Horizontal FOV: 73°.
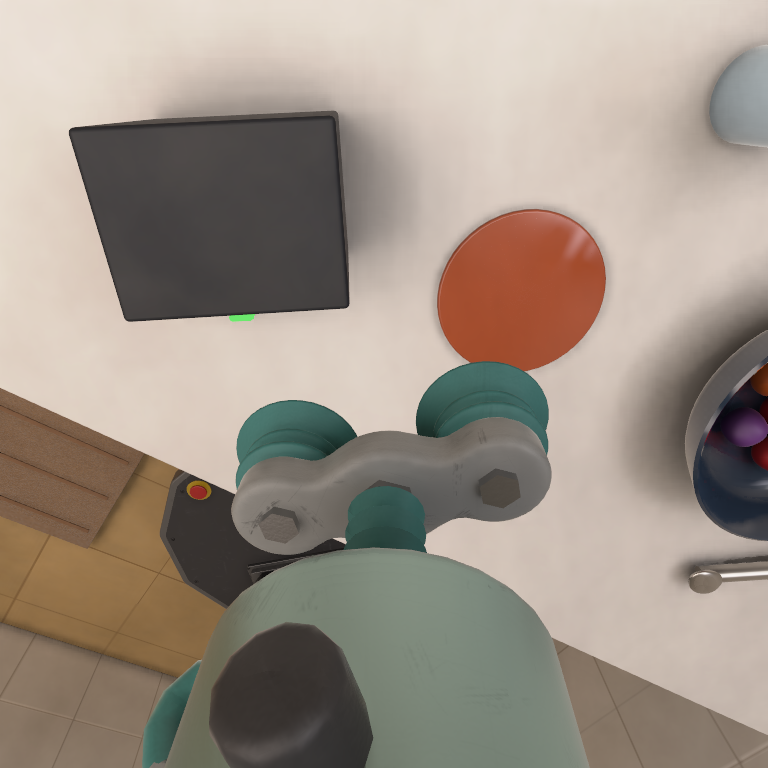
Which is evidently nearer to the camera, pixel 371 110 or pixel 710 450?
pixel 371 110

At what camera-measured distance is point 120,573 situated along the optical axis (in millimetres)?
1472

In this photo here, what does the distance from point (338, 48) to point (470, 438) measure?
22.0cm

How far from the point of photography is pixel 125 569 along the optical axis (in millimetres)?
1466

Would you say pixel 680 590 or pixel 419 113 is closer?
pixel 419 113

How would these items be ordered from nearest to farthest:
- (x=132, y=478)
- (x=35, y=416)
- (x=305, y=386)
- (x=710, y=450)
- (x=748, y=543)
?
(x=305, y=386) < (x=710, y=450) < (x=748, y=543) < (x=35, y=416) < (x=132, y=478)

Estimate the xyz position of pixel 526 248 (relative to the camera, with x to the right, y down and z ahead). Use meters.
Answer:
(0.080, -0.076, 0.290)

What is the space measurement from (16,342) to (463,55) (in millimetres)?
289

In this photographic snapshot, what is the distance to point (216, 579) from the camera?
3.781ft

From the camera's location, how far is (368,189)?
0.897 ft

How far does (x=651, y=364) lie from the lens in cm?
33.7

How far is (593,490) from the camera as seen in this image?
386 millimetres

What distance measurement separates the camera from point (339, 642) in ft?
0.180

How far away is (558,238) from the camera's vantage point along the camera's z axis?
0.289 m

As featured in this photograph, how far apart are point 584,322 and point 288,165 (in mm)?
208

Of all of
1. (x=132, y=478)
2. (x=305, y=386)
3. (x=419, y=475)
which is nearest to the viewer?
(x=419, y=475)

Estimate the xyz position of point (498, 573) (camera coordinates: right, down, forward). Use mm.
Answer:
(93, 154, 422)

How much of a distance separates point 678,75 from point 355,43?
0.160 m

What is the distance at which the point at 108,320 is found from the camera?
29.8 centimetres

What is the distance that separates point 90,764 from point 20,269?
1.678m

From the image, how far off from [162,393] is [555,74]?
281 millimetres

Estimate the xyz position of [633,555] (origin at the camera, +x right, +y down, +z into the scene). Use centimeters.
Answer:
(20.3, 14.0, 42.3)

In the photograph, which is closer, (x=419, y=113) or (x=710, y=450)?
(x=419, y=113)
